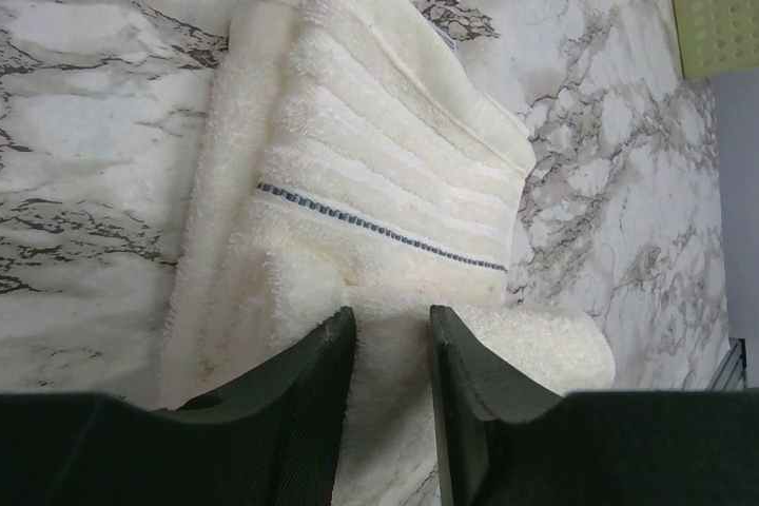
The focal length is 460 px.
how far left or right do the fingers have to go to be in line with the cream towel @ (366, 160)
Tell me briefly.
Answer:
Something like 0.007 m to the left.
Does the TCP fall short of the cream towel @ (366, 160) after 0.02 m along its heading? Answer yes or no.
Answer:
yes
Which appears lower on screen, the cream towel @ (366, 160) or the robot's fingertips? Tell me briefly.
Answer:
The robot's fingertips are lower in the camera image.
